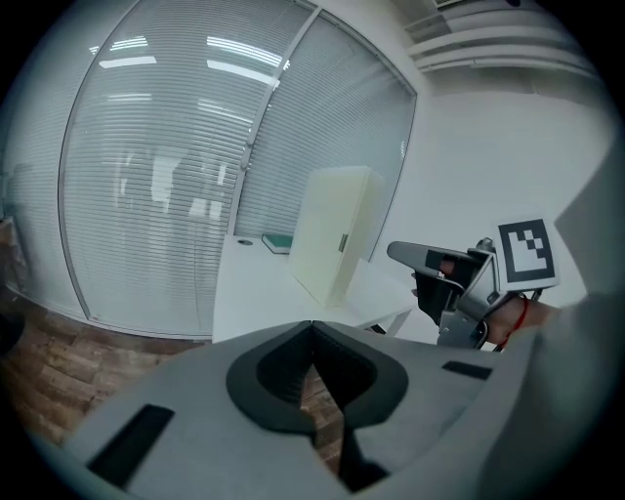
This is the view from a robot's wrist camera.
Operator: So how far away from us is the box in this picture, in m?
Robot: 0.326
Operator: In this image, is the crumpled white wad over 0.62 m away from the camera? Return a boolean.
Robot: No crumpled white wad in view
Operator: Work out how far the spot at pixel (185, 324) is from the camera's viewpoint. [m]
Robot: 0.714
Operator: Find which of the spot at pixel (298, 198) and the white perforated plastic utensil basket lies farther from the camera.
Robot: Not in this picture
